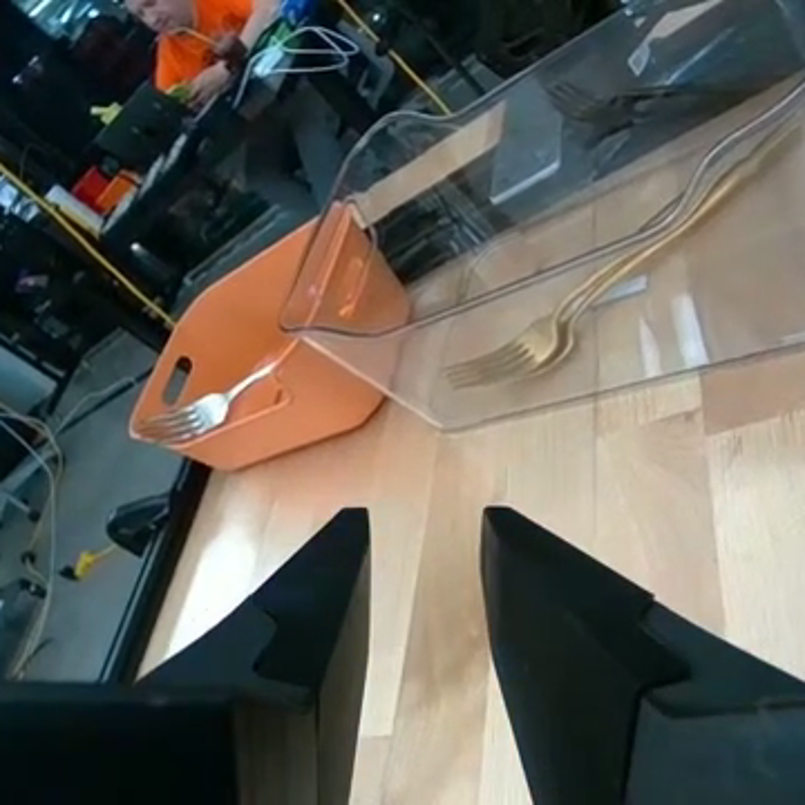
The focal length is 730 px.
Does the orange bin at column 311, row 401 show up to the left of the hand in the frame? Yep
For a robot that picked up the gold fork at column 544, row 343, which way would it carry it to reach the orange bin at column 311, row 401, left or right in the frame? Left
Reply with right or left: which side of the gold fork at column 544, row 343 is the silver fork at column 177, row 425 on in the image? Left
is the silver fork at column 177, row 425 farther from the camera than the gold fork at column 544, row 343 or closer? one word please Farther
